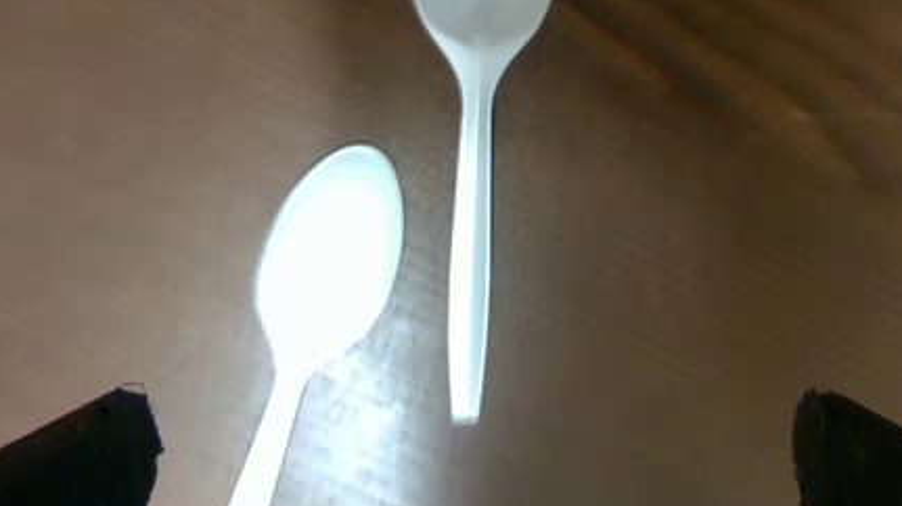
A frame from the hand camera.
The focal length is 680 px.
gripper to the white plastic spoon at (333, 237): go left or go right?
left

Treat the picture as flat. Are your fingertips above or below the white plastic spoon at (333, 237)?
below

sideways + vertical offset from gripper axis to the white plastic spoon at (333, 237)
0.036 m to the left / 0.023 m down

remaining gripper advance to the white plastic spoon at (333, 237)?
0.093 m

